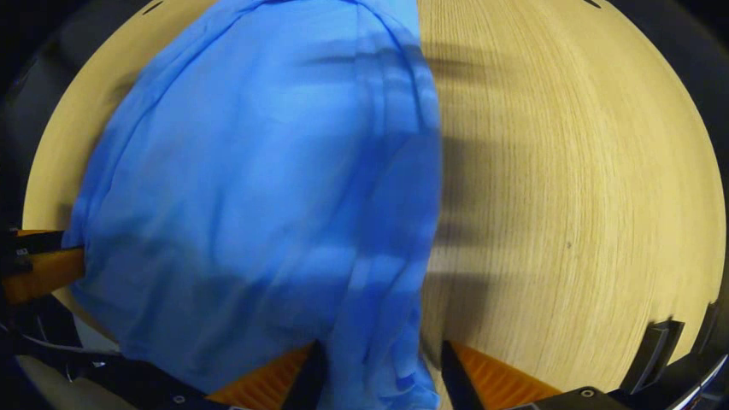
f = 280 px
**How far away from the viewer does the table at (579, 173) sit, in mm? Leave out the unit.**
129

**200 mm — is the shirt at (264, 173) closer than that to the camera? Yes or no?**
yes

**Tell me the distance from the viewpoint to point (231, 203). Report lengths in mm. Leave out the unit.**
138

**Which is farther away in this picture, point (609, 266) or point (207, 407)?**
point (609, 266)

**how far away is point (360, 371) from the camera in this shot
Report lengths in mm. Leave out the unit.**
111

**Give the depth of point (465, 180) relative to the camera. Report lengths in mm. Leave out the unit.**
133

**Judging from the image, how far is the table at (579, 173) from the shirt at (264, 173), in mm? Leave out the unit.**
184

**distance camera point (564, 313)
Report lengths in mm. Leave out the unit.**
113

